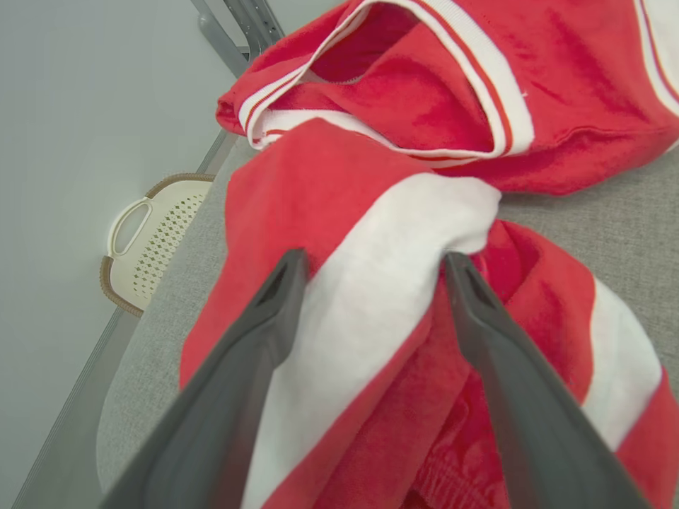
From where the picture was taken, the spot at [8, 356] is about 20.7 inches away.
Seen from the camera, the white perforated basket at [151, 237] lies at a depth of 24.7 inches.
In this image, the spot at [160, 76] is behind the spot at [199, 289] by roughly 15.7 inches.
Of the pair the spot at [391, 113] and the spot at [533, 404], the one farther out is the spot at [391, 113].
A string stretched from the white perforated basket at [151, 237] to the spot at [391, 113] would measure 23.7 inches.
